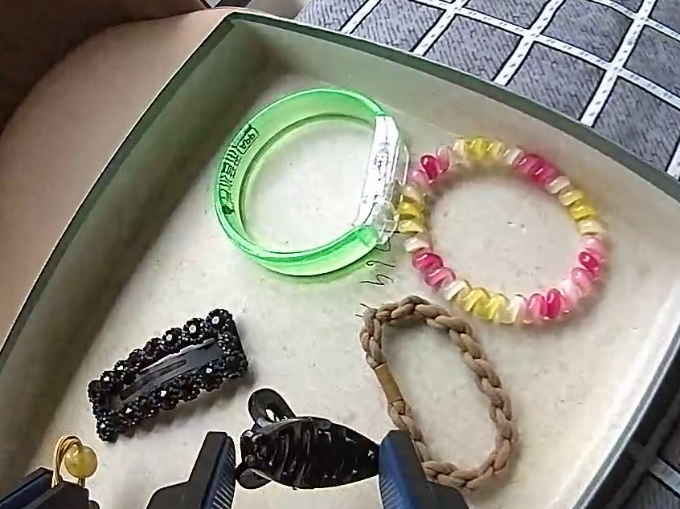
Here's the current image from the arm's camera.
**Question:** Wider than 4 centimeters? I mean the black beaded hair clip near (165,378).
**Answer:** nope

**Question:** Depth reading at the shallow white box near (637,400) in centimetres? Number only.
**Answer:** 11.1

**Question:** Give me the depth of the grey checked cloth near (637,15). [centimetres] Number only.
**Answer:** 15.3

